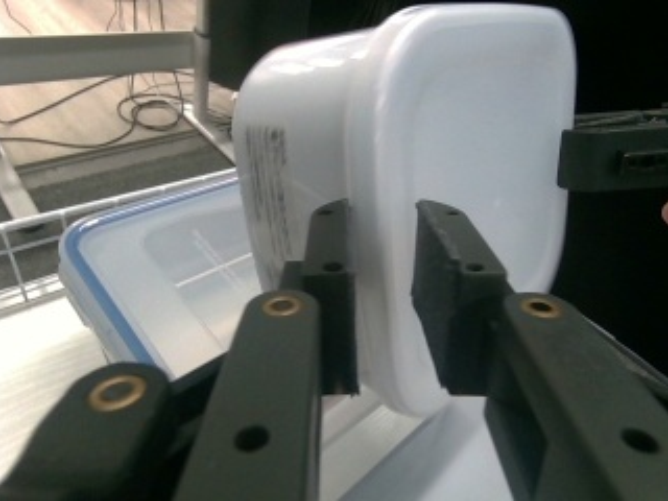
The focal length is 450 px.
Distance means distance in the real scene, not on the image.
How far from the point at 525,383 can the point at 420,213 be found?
56 millimetres

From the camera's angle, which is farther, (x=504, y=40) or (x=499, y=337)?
(x=504, y=40)

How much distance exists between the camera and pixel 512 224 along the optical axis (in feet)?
0.59

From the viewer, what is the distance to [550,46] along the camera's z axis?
16.3 centimetres

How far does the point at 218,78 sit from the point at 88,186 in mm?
727

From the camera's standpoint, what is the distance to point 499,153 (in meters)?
0.17

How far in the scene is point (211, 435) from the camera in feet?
0.17

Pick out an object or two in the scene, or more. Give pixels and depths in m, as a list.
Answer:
- blue seal [153,272]: 0.189 m

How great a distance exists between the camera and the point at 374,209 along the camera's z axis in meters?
0.12

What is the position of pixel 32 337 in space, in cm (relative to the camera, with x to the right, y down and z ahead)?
(-28.8, 8.3, 44.5)

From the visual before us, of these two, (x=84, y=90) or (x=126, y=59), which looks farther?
(x=84, y=90)

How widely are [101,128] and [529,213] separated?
6.383 feet

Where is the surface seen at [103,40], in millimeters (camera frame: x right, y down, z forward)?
(-760, -694, 1525)

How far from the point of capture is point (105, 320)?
0.17 meters

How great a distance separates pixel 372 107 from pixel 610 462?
9.0 centimetres

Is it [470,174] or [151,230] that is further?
[151,230]

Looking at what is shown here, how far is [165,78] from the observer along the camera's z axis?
2.20m

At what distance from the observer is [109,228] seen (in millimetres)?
203
